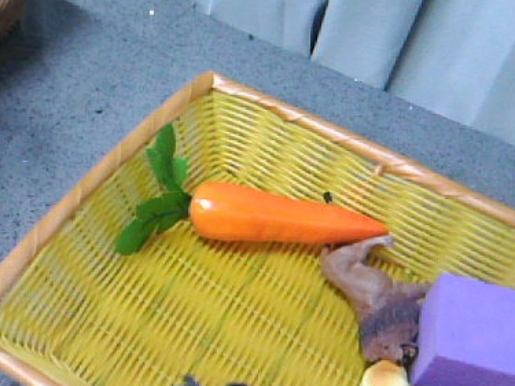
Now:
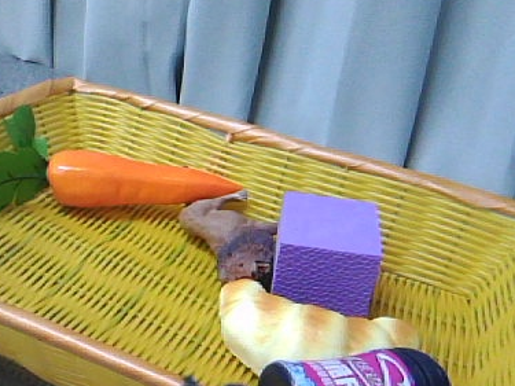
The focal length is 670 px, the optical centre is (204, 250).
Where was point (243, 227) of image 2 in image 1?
[389, 294]
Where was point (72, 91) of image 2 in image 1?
[211, 90]
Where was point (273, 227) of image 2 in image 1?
[420, 291]
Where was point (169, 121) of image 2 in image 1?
[314, 139]
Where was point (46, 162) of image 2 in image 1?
[188, 197]
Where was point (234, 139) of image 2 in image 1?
[384, 171]
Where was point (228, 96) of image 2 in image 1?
[369, 57]
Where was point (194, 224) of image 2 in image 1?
[336, 280]
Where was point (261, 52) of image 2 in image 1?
[416, 12]
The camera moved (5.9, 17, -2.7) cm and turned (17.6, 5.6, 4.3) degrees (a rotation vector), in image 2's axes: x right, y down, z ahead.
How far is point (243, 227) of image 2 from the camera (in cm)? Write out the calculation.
Same point in image 1: (389, 294)
Lens distortion: small
Without the rotation = (389, 294) rotated by (-17.6, -5.6, -4.3) degrees = (341, 496)
Parallax in y = 496 − 227 = 269 px
Pixels from centre = 496 − 250 = 246 px
Depth = (focal length × move down − pixels from centre × move ahead) / parallax = (670 × 17 − 246 × (-2.7)) / 269 = (11390 − (-664.2)) / 269 = 12054.2 / 269 = 44.8 cm
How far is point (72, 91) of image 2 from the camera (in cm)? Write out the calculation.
Same point in image 1: (211, 90)
Lens distortion: small
Without the rotation = (211, 90) rotated by (-17.6, -5.6, -4.3) degrees = (141, 301)
Parallax in y = 301 − 91 = 210 px
Pixels from centre = 301 − 250 = 51 px
Depth = (focal length × move down − pixels from centre × move ahead) / parallax = (670 × 17 − 51 × (-2.7)) / 210 = (11390 − (-137.7)) / 210 = 11527.7 / 210 = 54.9 cm
